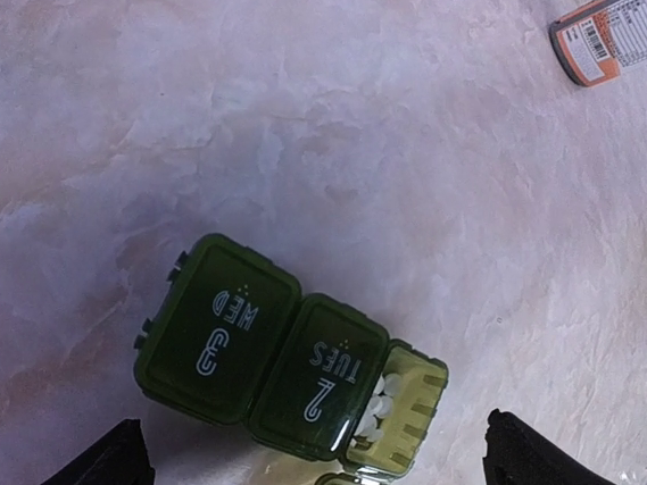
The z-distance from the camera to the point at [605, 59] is 192 mm.
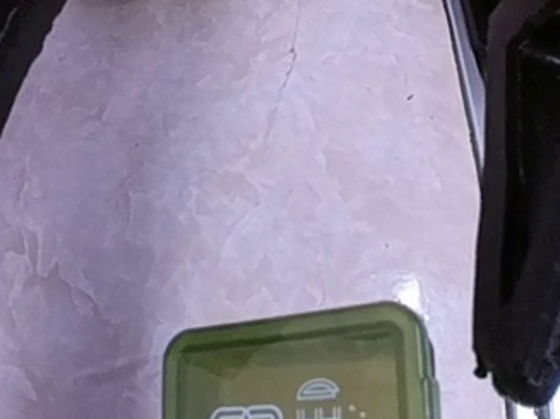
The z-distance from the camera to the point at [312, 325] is 86 mm.
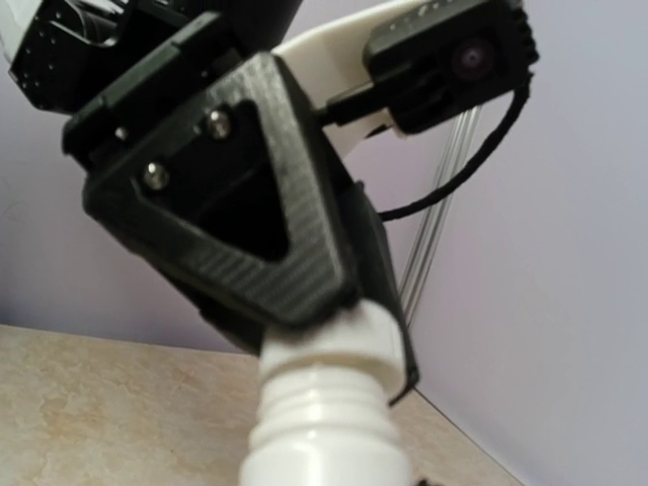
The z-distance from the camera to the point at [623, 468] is 557 mm.
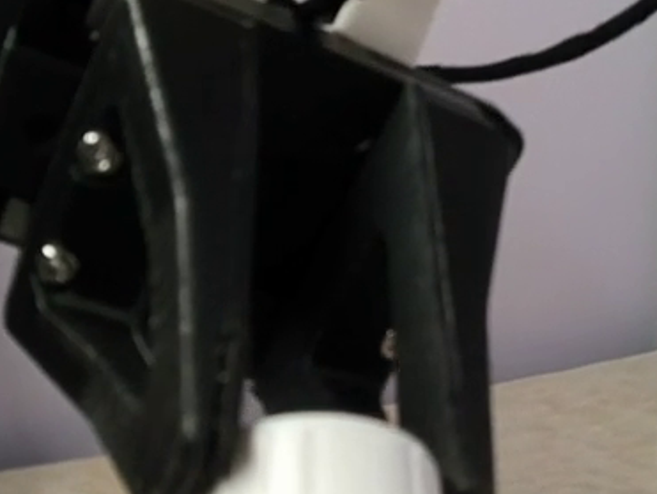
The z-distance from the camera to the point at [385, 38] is 173 mm.
